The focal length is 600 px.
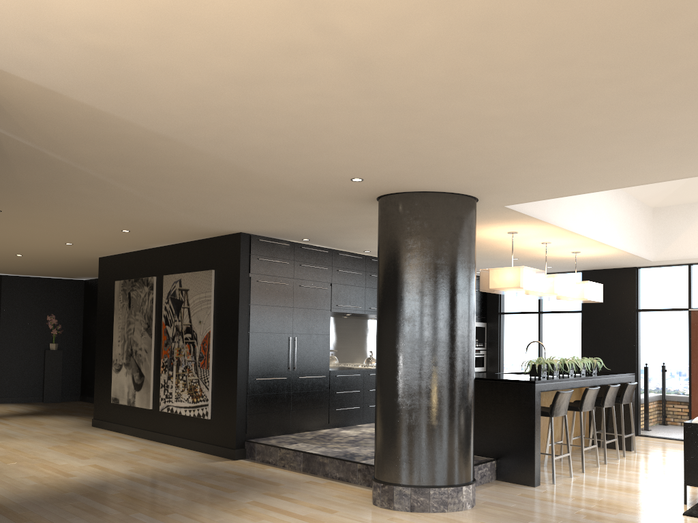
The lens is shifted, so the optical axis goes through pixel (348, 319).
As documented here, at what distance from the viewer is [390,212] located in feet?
17.3

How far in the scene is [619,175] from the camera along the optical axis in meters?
4.59

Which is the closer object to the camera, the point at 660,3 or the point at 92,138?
the point at 660,3

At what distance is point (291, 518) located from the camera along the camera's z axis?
4840 mm

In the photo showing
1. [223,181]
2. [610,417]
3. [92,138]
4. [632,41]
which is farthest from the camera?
[610,417]

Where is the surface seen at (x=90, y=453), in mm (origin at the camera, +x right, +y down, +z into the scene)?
(-3176, 1656, 7388)

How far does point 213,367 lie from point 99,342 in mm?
3154

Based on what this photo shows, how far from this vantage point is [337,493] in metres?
5.67

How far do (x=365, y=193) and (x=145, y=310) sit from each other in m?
4.65

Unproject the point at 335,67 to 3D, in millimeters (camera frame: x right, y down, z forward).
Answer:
(-67, -1202, 2867)

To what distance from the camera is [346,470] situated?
6.14 meters

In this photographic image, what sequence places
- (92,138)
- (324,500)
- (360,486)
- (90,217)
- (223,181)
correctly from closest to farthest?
(92,138) → (223,181) → (324,500) → (360,486) → (90,217)

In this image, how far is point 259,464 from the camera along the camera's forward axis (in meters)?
6.96

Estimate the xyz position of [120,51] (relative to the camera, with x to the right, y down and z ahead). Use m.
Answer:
(-1.04, -1.22, 2.75)

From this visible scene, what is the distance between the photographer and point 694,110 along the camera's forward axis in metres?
3.31

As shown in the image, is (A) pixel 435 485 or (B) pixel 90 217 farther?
(B) pixel 90 217

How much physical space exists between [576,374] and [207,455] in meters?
4.70

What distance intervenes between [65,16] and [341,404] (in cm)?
660

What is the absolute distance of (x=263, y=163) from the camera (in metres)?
4.46

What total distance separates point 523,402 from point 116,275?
643 centimetres

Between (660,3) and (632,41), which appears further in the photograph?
(632,41)

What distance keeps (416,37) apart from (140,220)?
16.0ft

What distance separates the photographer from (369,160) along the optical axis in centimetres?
432
